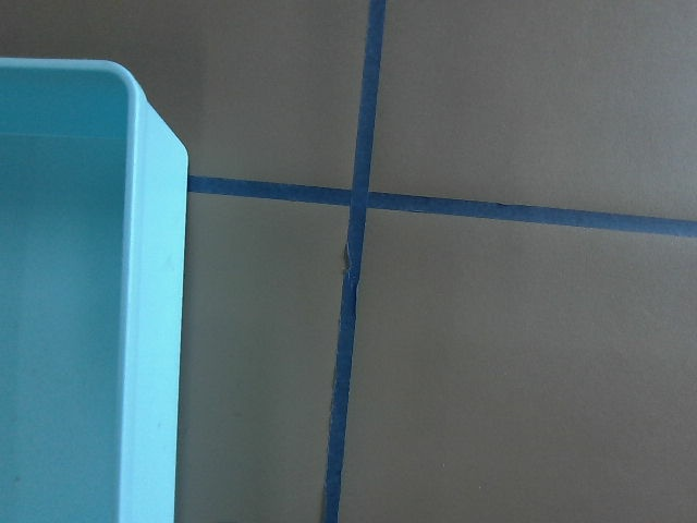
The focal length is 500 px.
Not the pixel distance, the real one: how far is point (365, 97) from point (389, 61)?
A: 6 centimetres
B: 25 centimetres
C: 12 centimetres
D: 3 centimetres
D

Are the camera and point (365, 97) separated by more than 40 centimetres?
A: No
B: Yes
A

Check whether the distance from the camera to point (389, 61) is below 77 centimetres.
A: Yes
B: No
A

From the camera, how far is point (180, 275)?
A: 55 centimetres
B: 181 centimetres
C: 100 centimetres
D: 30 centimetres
D

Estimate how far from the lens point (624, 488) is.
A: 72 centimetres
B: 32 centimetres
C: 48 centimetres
B

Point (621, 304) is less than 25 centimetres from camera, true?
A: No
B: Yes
A

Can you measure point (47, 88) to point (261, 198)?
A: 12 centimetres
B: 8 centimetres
A

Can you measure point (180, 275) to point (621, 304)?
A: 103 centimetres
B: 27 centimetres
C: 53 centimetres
B

